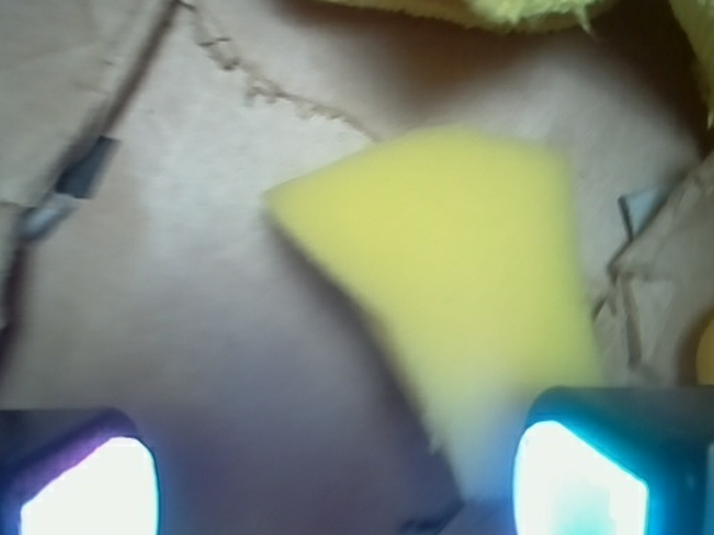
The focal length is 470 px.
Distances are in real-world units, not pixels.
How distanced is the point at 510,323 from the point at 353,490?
4.5 centimetres

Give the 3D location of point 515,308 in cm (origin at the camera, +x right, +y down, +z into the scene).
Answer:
(2.9, 0.7, 8.6)

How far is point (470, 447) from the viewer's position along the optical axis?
0.088 metres

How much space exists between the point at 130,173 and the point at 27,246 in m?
0.026

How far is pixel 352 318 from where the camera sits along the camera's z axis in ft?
0.306

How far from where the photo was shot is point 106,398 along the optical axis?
0.089 m

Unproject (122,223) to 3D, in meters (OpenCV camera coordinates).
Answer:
(-0.047, -0.009, 0.090)

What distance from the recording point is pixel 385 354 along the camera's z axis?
0.094 meters

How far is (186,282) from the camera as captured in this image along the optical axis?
0.091 meters

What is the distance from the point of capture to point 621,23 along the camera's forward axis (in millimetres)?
98

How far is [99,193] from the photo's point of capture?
0.089 m

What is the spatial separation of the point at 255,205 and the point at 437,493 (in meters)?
0.069

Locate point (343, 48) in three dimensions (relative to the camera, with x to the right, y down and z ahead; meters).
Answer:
(-0.002, -0.045, 0.095)

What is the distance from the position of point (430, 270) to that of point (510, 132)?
3.6 centimetres

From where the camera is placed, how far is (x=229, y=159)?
0.092 metres

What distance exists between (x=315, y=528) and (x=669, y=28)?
12.9cm

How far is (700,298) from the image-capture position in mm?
96

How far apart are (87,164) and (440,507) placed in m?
0.100
